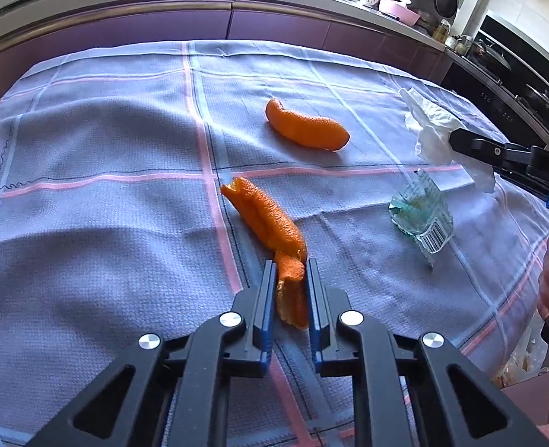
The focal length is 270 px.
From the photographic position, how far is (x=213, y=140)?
0.175 metres

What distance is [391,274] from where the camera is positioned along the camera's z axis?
0.501ft

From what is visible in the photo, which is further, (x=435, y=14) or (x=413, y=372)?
(x=435, y=14)

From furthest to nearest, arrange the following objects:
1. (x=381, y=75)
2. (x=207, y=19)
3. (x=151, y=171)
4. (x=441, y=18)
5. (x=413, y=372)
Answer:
(x=441, y=18), (x=207, y=19), (x=381, y=75), (x=151, y=171), (x=413, y=372)

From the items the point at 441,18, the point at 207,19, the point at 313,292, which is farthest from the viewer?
the point at 441,18

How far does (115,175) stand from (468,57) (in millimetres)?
1945

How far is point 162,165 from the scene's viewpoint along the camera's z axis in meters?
0.158

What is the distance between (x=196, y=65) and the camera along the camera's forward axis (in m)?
0.247

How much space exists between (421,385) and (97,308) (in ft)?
0.415

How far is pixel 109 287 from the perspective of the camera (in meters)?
0.103

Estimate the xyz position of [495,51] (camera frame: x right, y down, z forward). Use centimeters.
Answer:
(131.6, -99.3, 90.8)

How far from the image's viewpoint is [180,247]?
5.18 inches

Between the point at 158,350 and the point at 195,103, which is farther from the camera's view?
the point at 195,103

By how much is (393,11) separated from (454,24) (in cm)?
81.4

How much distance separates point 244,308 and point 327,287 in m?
0.033

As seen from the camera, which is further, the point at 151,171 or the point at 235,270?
the point at 151,171

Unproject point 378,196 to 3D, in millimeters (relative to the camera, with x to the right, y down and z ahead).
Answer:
(79, -20, 192)

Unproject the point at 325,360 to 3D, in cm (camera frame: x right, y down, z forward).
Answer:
(1.4, 4.0, 6.9)

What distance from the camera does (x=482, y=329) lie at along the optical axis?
5.50 inches

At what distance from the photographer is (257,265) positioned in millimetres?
137

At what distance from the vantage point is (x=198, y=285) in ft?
0.391

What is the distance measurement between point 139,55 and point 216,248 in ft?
0.863

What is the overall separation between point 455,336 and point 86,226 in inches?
8.90
